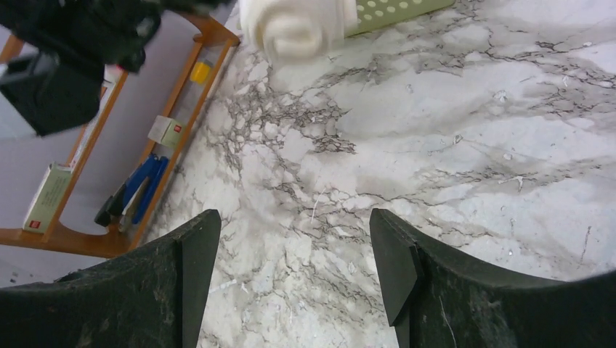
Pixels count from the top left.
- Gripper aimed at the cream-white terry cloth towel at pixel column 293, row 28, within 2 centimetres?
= no
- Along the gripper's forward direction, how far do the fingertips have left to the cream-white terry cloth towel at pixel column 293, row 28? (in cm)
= 10
